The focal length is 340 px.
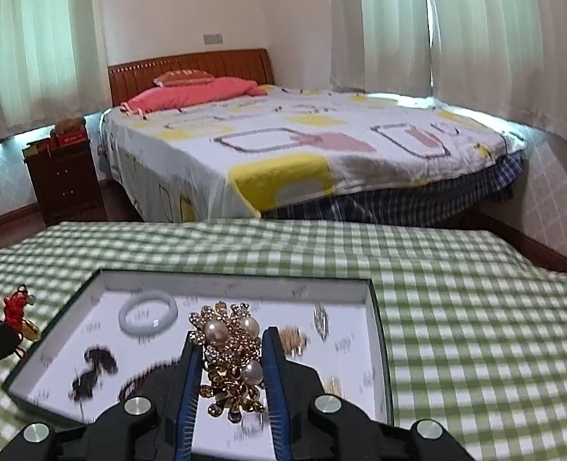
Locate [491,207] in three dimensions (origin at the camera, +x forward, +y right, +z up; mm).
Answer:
(1497, 1083, 141)

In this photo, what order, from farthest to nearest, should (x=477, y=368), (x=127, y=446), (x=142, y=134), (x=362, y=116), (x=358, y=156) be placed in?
1. (x=362, y=116)
2. (x=142, y=134)
3. (x=358, y=156)
4. (x=477, y=368)
5. (x=127, y=446)

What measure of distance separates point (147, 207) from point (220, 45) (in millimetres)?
1947

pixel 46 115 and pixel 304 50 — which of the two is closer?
pixel 46 115

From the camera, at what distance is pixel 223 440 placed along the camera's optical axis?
8.52 inches

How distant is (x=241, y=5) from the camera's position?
2441 mm

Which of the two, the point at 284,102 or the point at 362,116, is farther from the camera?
the point at 284,102

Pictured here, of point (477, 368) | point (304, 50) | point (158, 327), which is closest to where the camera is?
point (477, 368)

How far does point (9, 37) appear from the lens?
1.416 metres

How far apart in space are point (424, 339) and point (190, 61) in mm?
2639

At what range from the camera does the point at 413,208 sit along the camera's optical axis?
879 millimetres

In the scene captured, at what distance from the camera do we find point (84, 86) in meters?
1.905

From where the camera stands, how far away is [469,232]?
555mm

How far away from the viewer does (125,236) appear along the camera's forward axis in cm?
51.9

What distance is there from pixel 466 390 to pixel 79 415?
346 millimetres

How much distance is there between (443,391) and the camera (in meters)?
0.251

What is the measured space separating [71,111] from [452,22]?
2395 millimetres

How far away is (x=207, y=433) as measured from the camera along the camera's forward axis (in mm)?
221

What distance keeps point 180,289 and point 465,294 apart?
348 millimetres

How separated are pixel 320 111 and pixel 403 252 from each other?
0.938 m

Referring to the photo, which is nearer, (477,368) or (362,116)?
(477,368)

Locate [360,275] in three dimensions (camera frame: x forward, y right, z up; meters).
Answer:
(0.402, 0.095, -0.053)

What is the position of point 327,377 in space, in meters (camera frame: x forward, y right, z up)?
(0.273, 0.042, -0.126)
